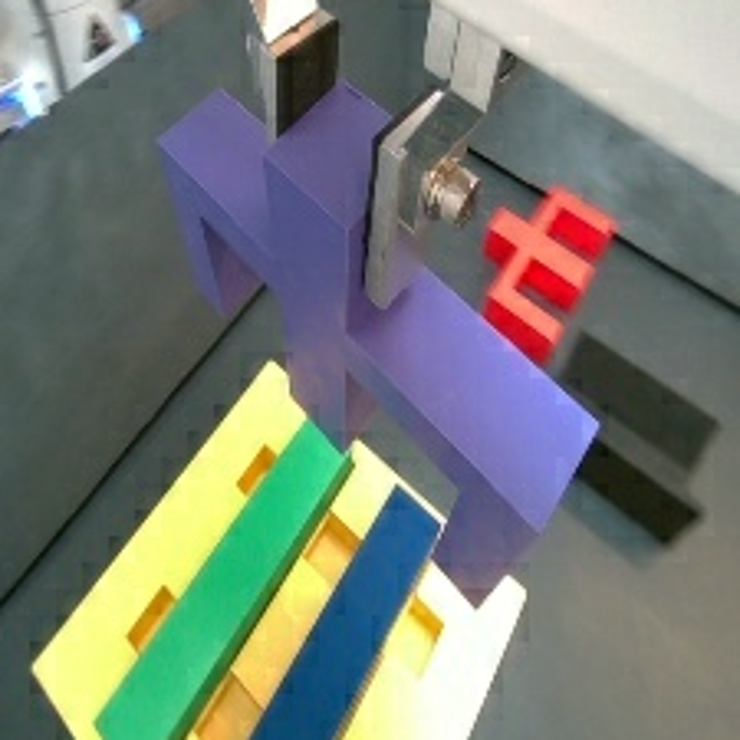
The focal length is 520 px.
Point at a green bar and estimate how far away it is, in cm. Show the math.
Position in the image: (166, 692)
Endpoints: (197, 575), (257, 615)
Size in the image = sqrt((257 - 197)^2 + (615 - 575)^2) = 72 px
Actual size: about 4.2 cm
Depth = focal length * actual size / size in the image = 520 * 4.2 / 72 = 30.3 cm
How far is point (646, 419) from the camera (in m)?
0.45
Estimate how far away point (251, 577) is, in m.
0.32
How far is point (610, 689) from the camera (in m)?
0.36
